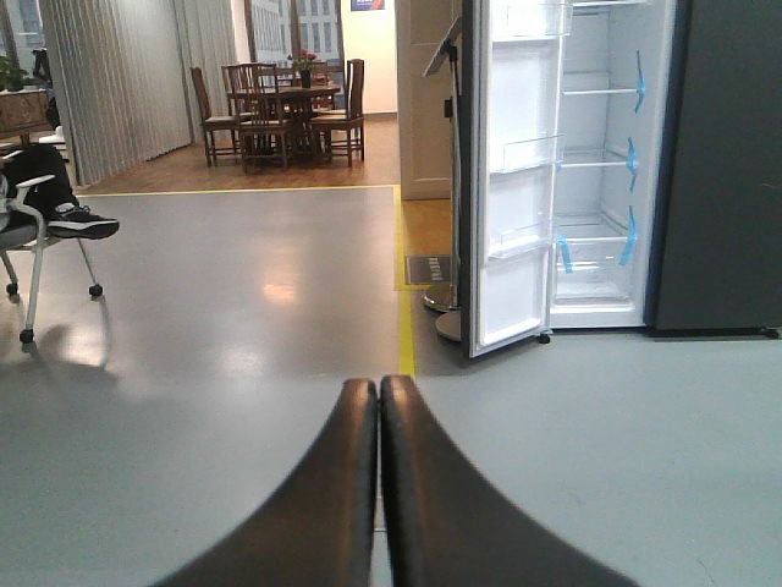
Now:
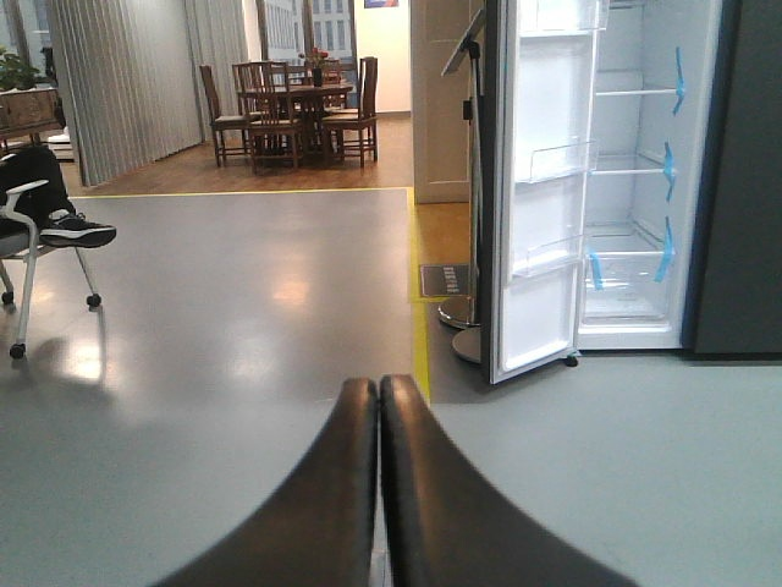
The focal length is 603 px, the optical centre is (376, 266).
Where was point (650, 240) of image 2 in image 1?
[616, 227]
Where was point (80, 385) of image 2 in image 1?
[86, 367]
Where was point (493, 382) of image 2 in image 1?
[471, 356]
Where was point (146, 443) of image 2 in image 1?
[153, 414]
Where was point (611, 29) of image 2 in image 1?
[577, 34]
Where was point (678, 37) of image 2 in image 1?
[639, 41]
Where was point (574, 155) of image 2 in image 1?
[543, 148]
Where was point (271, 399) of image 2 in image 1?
[268, 375]
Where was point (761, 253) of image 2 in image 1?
[714, 237]
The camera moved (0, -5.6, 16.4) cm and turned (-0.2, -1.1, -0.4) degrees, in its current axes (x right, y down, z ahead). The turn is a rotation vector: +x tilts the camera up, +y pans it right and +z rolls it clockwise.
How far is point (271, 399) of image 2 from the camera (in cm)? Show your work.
In image 1: (268, 375)
Lens distortion: small
Without the rotation = (268, 375) rotated by (0.2, 1.1, 0.4) degrees = (279, 372)
Shift in y = 372 − 399 = -27 px
Pixels from centre = 372 − 266 = 106 px
Depth = (focal length × move down − pixels from centre × move ahead) / shift = (603 × (-5.6) − 106 × 16.4) / (-27) = (-3376.8 − 1738.4) / (-27) = -5115.2 / (-27) = 189.5 cm
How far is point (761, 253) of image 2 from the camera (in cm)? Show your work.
In image 1: (714, 237)
Lens distortion: small
Without the rotation = (714, 237) rotated by (0.2, 1.1, 0.4) degrees = (730, 237)
Shift in x = 730 − 761 = -31 px
Pixels from centre = 730 − 376 = 354 px
Depth = (focal length × move right − pixels from centre × move ahead) / shift = (603 × 0 − 354 × 16.4) / (-31) = (0 − 5805.6) / (-31) = -5805.6 / (-31) = 187.3 cm
